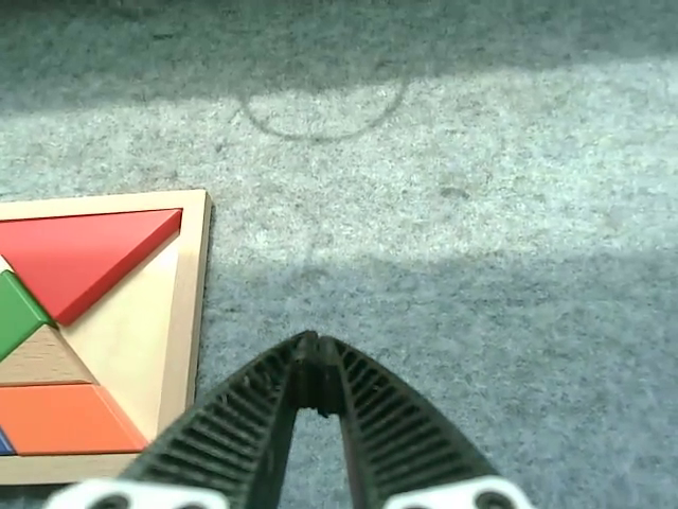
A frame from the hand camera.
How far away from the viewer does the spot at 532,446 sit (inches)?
6.8 inches from the camera.
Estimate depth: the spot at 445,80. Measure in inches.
Its depth is about 9.8 inches.
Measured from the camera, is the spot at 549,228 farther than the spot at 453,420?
Yes
